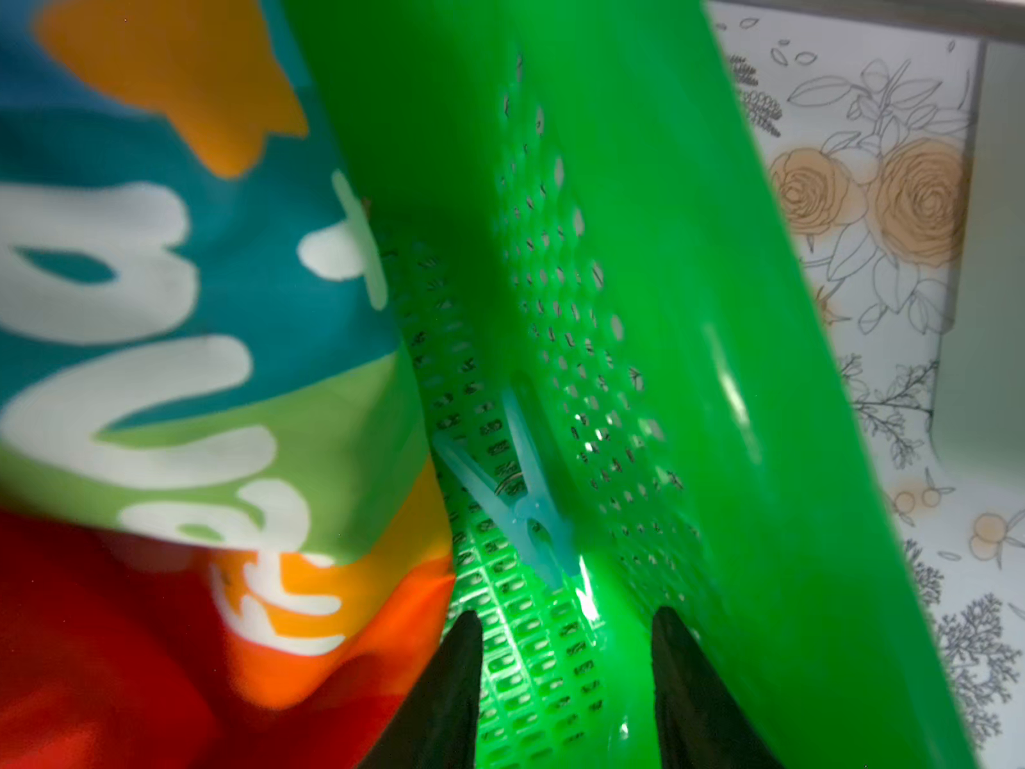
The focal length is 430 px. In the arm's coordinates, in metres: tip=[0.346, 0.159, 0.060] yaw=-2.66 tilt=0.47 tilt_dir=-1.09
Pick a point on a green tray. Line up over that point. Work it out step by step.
Green tray: pixel (506, 94)
Going straight down, the gripper lands at: (563, 567)
Error right in the image: about -0.009 m
Error up in the image: about 0.094 m
Image right, in the arm's axes = (cos(yaw), sin(yaw)) = (cos(-2.66), sin(-2.66)) = (-0.886, -0.463)
Image up, in the arm's axes = (-sin(yaw), cos(yaw)) = (0.463, -0.886)
Move = error right * image right + error up * image up = -0.009 * (-0.886, -0.463) + 0.094 * (0.463, -0.886) = (0.051, -0.079) m
Target = tip + move = (0.346, 0.159) + (0.051, -0.079) = (0.397, 0.080) m
Length of the move = sqrt(0.051^2 + (-0.079)^2) = 0.094 m
Lined up before moving (within 0.02 m)? 0.094 >= 0.02, so no
